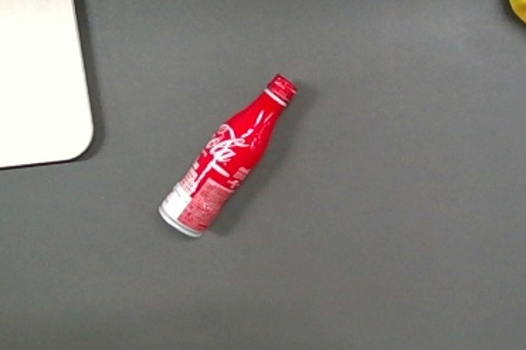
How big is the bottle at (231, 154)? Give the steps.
Physical size ≈ 18.7 cm
Endpoints: (176, 227), (287, 80)
Size in pixels = √((287 - 176)² + (227 - 80)²) = 184 px
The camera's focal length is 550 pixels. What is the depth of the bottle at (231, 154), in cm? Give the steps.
Distance from the camera = focal length · physical size / size in pixels = 550 · 18.7 / 184 = 55.9 cm
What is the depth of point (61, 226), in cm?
60.7
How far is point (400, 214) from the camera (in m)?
0.598
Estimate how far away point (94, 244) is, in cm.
60.8
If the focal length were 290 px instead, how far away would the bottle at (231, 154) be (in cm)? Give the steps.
Distance from the camera = focal length · physical size / size in pixels = 290 · 18.7 / 184 = 29.5 cm
